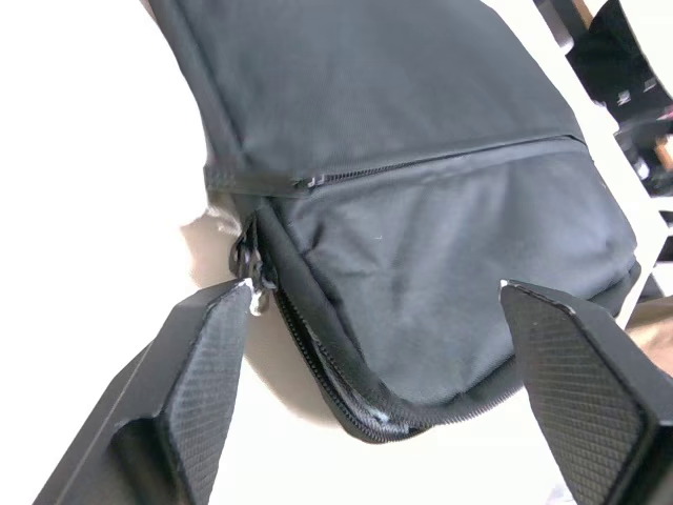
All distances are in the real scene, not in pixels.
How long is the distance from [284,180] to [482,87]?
0.604 ft

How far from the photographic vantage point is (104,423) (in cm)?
5.7

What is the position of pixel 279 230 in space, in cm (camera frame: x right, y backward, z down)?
(-2.5, -16.6, -0.8)

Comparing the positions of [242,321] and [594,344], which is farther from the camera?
[242,321]

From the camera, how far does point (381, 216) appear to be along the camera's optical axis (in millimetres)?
193

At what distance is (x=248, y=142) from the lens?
0.18 meters

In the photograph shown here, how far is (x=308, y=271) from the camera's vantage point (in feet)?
0.53

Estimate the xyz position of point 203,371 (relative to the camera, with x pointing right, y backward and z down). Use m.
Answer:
(-0.023, -0.069, 0.020)

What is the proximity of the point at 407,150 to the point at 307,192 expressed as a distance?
71 millimetres

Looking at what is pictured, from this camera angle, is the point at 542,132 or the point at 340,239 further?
the point at 542,132

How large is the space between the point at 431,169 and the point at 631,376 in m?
0.17

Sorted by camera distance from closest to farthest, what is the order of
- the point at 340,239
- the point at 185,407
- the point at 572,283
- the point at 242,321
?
the point at 185,407, the point at 242,321, the point at 340,239, the point at 572,283

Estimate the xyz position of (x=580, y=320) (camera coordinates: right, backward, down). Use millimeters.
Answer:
(42, -73, 12)

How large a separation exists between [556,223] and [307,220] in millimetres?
170

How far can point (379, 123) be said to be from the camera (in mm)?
222

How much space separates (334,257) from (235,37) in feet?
0.41

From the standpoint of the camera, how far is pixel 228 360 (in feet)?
0.28

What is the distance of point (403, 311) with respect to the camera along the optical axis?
0.18 metres

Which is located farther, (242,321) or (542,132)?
(542,132)

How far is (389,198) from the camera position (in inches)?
7.90

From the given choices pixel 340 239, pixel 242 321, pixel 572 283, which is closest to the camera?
pixel 242 321

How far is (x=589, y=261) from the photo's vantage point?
26.1 cm

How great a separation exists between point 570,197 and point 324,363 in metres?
0.21
